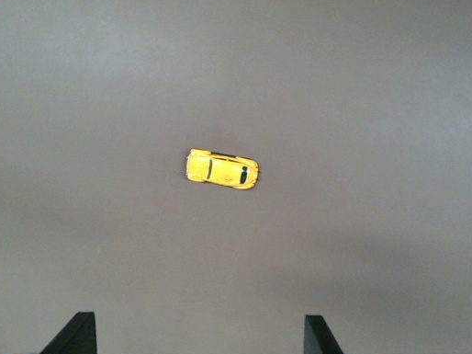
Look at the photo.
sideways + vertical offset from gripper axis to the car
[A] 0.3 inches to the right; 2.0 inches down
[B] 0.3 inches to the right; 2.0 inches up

B

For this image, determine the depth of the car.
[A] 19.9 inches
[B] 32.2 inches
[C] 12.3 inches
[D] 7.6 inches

A

